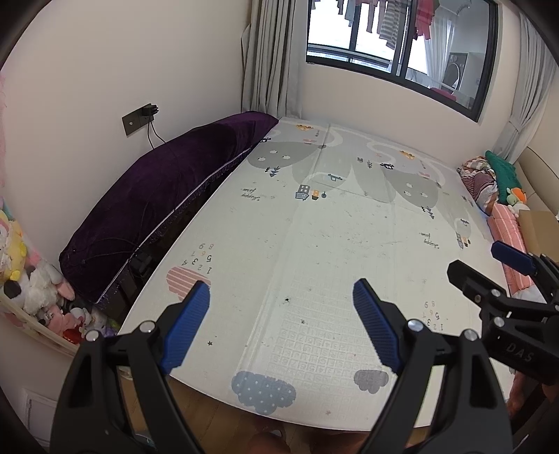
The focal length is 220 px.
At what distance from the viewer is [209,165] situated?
0.91m

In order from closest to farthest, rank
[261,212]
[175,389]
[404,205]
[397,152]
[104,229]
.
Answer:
[175,389] → [104,229] → [261,212] → [404,205] → [397,152]

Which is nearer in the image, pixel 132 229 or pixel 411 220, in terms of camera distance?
pixel 132 229

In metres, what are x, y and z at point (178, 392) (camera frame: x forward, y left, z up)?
(0.383, 0.266, -0.430)

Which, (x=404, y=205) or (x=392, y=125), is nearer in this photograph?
(x=404, y=205)

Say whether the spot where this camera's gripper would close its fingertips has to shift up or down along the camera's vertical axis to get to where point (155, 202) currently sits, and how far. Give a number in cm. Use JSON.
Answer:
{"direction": "up", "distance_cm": 12.1}

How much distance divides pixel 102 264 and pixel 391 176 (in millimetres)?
1380

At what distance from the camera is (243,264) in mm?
662

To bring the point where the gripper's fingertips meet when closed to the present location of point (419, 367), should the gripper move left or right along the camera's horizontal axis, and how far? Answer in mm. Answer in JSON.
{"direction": "right", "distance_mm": 51}

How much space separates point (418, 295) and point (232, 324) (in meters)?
0.61

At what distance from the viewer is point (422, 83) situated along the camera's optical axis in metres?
1.20

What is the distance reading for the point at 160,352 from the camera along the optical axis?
68 mm

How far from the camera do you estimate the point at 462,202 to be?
1014 mm

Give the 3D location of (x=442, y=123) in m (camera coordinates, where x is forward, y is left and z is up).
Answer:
(1.185, -1.287, 0.817)

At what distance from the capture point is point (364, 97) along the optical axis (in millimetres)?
1326

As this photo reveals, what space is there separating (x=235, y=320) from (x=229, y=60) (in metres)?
1.54

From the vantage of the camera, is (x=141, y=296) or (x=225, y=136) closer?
(x=141, y=296)

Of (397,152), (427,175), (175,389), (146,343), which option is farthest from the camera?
(397,152)

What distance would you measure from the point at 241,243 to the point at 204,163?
431mm

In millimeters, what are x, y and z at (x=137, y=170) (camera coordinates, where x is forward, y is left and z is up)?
(719, 590, 230)

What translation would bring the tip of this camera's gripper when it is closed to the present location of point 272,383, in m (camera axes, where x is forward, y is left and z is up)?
(0.297, 0.020, -0.353)

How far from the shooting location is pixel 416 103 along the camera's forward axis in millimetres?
1187

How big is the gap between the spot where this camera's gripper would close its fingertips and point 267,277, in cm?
52.0

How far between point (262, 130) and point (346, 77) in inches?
31.02

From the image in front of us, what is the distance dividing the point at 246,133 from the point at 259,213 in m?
0.58

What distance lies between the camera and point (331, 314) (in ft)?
1.86

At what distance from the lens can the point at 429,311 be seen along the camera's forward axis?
559 millimetres
